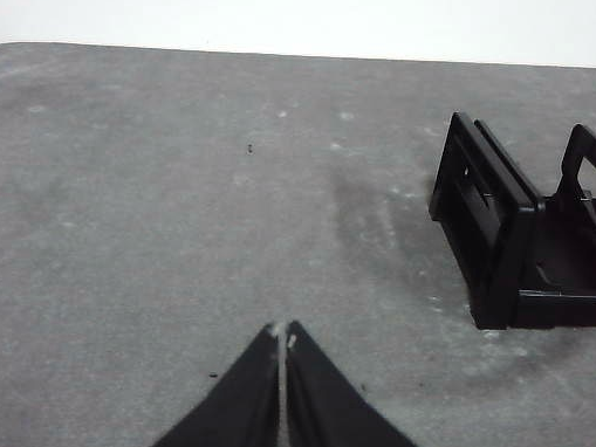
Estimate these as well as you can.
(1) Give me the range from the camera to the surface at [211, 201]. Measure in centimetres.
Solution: Estimated at 38.6 centimetres.
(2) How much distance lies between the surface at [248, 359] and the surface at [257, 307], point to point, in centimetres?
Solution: 19.7 centimetres
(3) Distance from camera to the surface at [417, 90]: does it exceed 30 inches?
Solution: No
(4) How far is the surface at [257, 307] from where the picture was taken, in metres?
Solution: About 0.298 metres.
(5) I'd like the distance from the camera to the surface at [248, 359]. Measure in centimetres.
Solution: Somewhere near 10.3 centimetres.
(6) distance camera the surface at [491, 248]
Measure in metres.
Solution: Close to 0.286 metres.
